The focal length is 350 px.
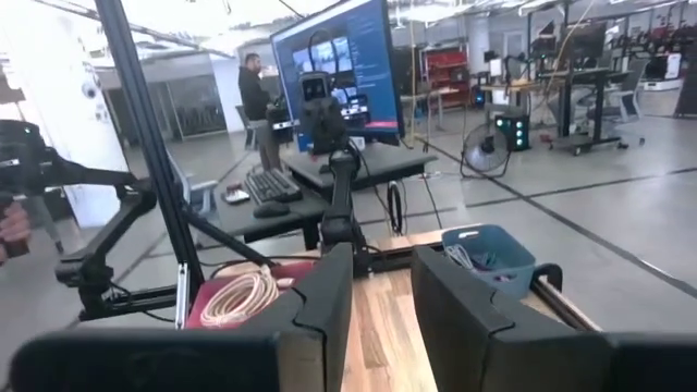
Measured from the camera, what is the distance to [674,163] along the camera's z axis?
3.847m

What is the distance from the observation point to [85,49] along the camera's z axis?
304.1 centimetres

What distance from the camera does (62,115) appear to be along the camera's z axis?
9.952 ft

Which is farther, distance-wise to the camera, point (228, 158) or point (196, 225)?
point (228, 158)

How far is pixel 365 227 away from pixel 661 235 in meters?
2.193

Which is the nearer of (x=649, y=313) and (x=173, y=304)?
(x=173, y=304)

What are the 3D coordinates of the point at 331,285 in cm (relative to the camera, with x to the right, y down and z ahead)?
(-0.3, 1.9, 7.7)

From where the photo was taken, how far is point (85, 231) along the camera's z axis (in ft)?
11.624

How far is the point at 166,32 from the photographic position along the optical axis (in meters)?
3.990

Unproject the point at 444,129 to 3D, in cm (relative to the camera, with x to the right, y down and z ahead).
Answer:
(148.7, -104.0, 543.2)

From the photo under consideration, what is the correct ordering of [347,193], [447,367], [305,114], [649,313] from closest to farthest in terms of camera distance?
[447,367] → [305,114] → [347,193] → [649,313]

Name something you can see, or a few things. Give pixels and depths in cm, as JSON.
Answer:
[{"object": "monitor", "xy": [349, 49], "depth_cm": 109.6}]

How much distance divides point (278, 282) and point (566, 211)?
3.142 meters

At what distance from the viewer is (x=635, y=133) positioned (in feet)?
16.559

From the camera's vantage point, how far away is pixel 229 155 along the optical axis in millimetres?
4302

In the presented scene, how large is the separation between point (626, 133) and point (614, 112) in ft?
1.356

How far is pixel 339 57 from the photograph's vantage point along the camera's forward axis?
1.140 meters

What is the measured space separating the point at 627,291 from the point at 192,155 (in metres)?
4.377
